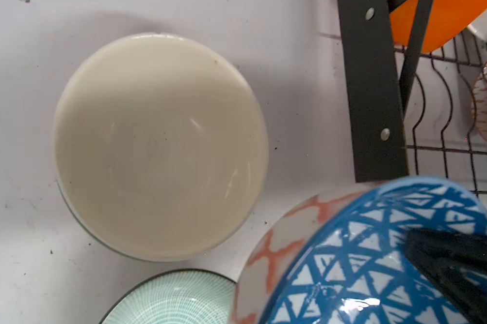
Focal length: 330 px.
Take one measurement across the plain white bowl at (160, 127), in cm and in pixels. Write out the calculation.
Real size ~ 11.1 cm
Edges: (55, 147), (267, 147)
Size in pixels = 267 - 55 = 212 px
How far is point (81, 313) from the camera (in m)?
0.213
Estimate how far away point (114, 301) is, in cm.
22.1
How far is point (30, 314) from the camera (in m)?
0.205
